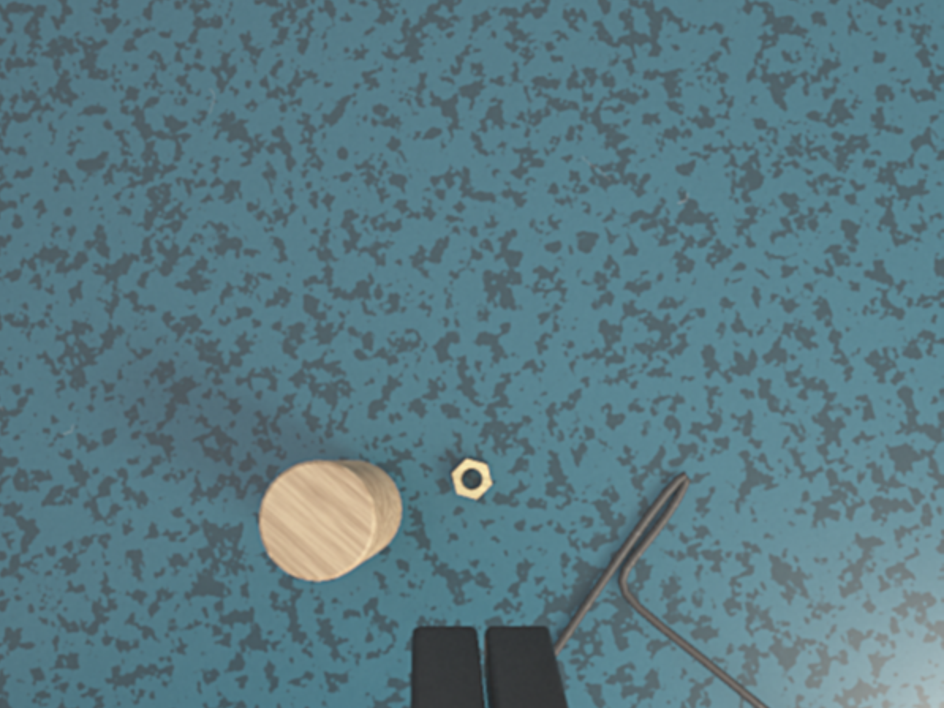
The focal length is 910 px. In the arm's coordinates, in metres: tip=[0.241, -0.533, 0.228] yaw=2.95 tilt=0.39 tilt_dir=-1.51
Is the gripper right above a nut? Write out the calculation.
Nut: pixel (462, 487)
Spot straight below the gripper: (503, 531)
Error right in the picture ~ -0.018 m
Error up in the picture ~ 0.020 m
Picture right, in the arm's axes = (cos(yaw), sin(yaw)) = (cos(2.95), sin(2.95)) = (-0.982, 0.190)
Picture up, in the arm's axes = (-sin(yaw), cos(yaw)) = (-0.190, -0.982)
Move = error right * picture right + error up * picture up = -0.018 * (-0.982, 0.190) + 0.020 * (-0.190, -0.982) = (0.014, -0.023) m
Goal = tip + move = (0.241, -0.533) + (0.014, -0.023) = (0.255, -0.556) m
Length of the move = sqrt(0.014**2 + (-0.023)**2) = 0.027 m
Lined up (within 0.02 m)? 0.027 >= 0.02, so no
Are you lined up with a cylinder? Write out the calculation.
Cylinder: pixel (328, 517)
Spot straight below the gripper: (503, 531)
Error right in the picture ~ -0.066 m
Error up in the picture ~ 0.011 m
Picture right, in the arm's axes = (cos(yaw), sin(yaw)) = (cos(2.95), sin(2.95)) = (-0.982, 0.190)
Picture up, in the arm's axes = (-sin(yaw), cos(yaw)) = (-0.190, -0.982)
Move = error right * picture right + error up * picture up = -0.066 * (-0.982, 0.190) + 0.011 * (-0.190, -0.982) = (0.063, -0.023) m
Goal = tip + move = (0.241, -0.533) + (0.063, -0.023) = (0.304, -0.556) m
Length of the move = sqrt(0.063**2 + (-0.023)**2) = 0.067 m
Lined up (within 0.02 m)? 0.067 >= 0.02, so no
